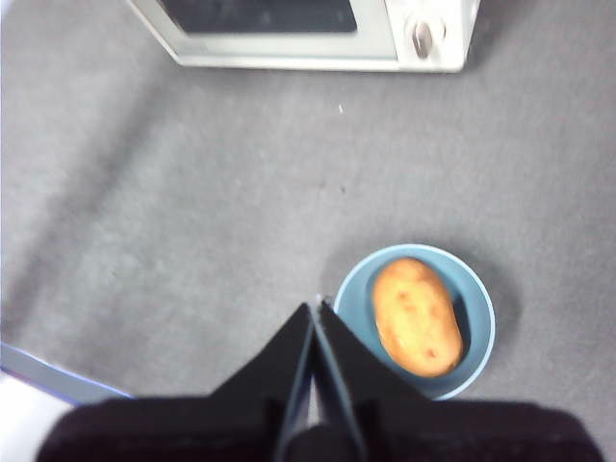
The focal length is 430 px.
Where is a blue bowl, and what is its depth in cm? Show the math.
Pixel: (481, 319)
Edges: (367, 256), (482, 371)
Size in pixels = sqrt((482 - 367)**2 + (371 - 256)**2) = 163 px
True size ~ 12.0 cm
Depth = focal length * true size / size in pixels = 430 * 12.0 / 163 = 31.7 cm
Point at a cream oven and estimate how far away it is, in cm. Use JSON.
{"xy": [290, 29], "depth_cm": 45.8}
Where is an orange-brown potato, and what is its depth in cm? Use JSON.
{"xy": [416, 316], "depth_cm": 32.7}
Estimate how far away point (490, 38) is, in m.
0.47
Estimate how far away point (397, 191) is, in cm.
43.6
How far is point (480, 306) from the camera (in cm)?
33.2
